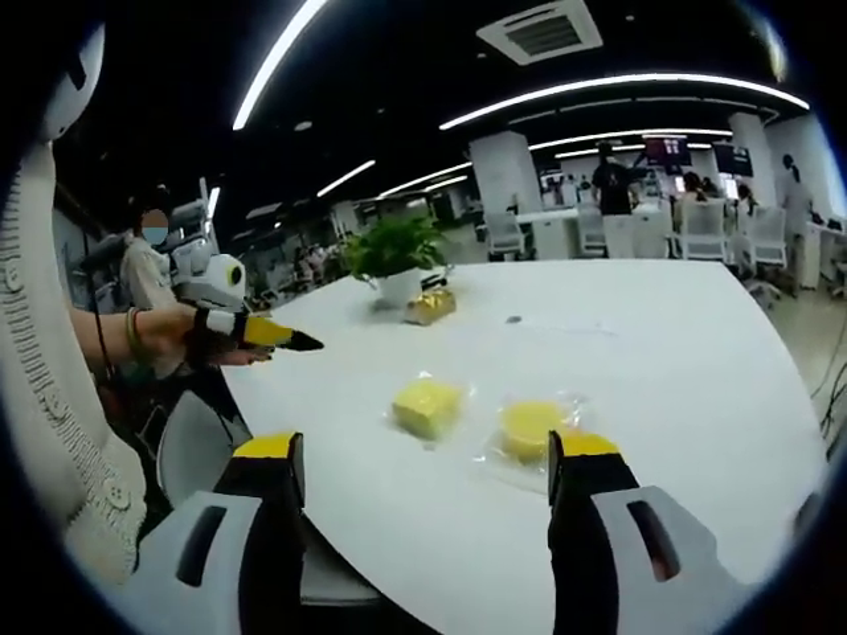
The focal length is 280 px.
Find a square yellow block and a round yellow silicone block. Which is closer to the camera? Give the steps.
Square yellow block: at (425, 406), depth ≈ 38.6 cm
Round yellow silicone block: at (527, 420), depth ≈ 30.8 cm
Compare the depths: 30.8 < 38.6
Closer: round yellow silicone block
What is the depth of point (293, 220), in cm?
501.5
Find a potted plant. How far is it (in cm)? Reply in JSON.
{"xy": [399, 248], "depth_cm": 89.6}
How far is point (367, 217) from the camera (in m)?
5.37
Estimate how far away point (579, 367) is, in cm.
42.5
